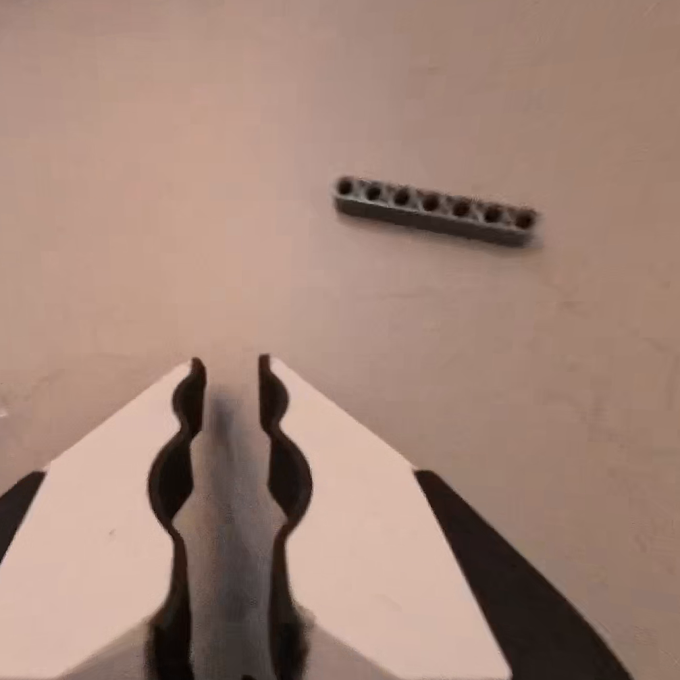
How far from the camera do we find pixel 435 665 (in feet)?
0.206

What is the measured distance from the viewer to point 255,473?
14.9 centimetres

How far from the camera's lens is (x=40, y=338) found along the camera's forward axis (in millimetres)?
163

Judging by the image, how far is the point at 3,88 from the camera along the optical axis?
19.3cm

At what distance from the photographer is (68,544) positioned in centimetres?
6.9

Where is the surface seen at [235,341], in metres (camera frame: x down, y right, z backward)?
(0.002, -0.034, -0.161)

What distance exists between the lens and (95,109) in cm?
18.9

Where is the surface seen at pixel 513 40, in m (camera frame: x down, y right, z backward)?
(-0.085, 0.045, -0.189)

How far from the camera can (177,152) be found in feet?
0.598

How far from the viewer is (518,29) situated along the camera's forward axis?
19.1 centimetres

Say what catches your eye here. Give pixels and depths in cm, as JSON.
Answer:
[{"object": "grey table", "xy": [73, 124], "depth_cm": 18.7}, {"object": "dark grey holed beam", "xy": [435, 211], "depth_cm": 16.4}]
